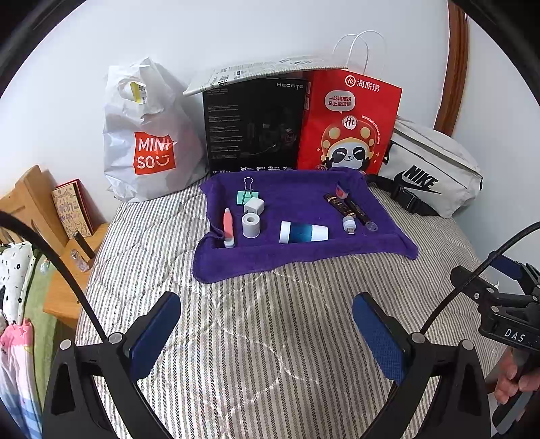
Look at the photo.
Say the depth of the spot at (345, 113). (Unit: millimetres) 372
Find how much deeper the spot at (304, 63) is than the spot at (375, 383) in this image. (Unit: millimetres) 91
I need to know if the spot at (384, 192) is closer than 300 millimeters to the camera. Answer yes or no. No.
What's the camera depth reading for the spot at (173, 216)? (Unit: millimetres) 383
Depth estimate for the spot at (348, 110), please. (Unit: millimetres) 367
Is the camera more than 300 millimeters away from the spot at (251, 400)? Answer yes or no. No.
